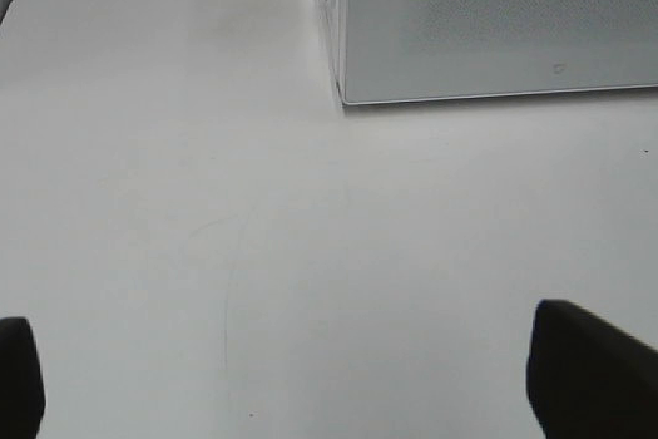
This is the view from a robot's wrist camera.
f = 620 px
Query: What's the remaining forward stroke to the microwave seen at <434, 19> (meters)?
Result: 0.382 m.
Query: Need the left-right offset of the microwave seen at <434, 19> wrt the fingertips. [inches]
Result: Right by 4.6 in.
